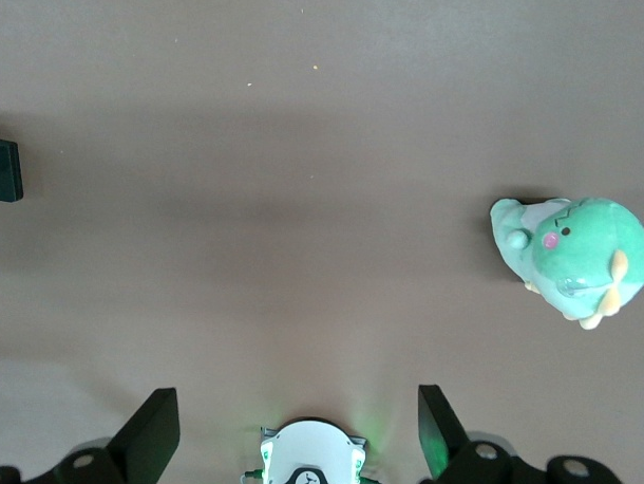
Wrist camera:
Give an estimate of the distance between the spot at (424, 53) and the spot at (193, 167). Use cm. Tell me briefly.
Between the spot at (424, 53) and the spot at (193, 167), the distance is 32.2 cm.

Give an estimate of the distance between the spot at (136, 230) and the spot at (35, 458). Use cm. Tell me briefly.
Between the spot at (136, 230) and the spot at (35, 458), the distance is 57.7 cm.

Give an estimate of the distance between the spot at (473, 245) and the spot at (111, 7). Use cm. Tell me briefly.
Between the spot at (473, 245) and the spot at (111, 7), the distance is 53.9 cm.

How far into the scene is the spot at (45, 137), counting from the camera? Use cm. Tell me briefly.
In this image, the depth of the spot at (45, 137) is roughly 54.5 cm.

